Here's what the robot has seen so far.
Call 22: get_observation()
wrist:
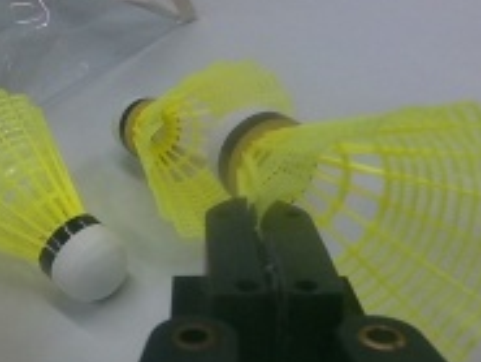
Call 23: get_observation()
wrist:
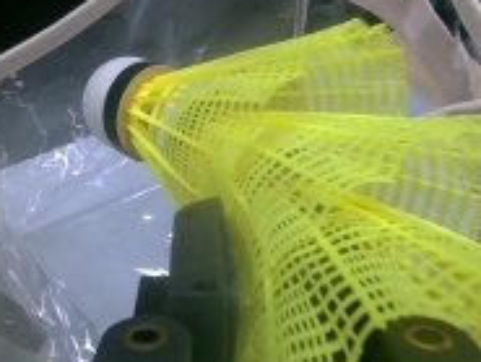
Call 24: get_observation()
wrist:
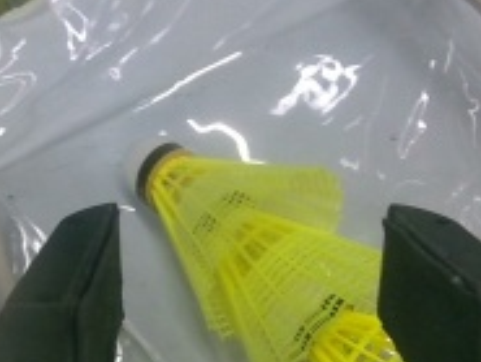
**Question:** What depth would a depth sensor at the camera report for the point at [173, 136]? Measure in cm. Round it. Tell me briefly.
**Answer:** That's 24 centimetres.

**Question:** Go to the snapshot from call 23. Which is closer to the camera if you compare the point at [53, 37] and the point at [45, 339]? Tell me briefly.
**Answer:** Should be the point at [53, 37].

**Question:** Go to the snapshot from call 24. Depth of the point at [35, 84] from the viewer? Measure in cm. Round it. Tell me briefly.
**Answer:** Depth: 26 centimetres.

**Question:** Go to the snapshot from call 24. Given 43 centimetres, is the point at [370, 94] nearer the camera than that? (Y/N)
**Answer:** Y

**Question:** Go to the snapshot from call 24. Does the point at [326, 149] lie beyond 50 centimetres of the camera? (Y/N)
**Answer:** N

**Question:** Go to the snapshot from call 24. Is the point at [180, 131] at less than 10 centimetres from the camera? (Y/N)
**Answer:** N

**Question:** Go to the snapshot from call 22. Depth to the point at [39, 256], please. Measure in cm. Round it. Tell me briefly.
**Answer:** The point at [39, 256] sits about 19 centimetres away.

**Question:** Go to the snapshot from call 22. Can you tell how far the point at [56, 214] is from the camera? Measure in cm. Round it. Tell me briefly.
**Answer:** 19 centimetres, roughly.

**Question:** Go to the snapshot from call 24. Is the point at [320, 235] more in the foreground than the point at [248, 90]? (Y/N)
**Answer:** Y

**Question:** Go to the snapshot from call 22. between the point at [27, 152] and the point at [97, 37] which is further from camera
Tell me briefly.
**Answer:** The point at [97, 37], by depth.

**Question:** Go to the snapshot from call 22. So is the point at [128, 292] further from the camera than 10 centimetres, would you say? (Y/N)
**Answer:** Y

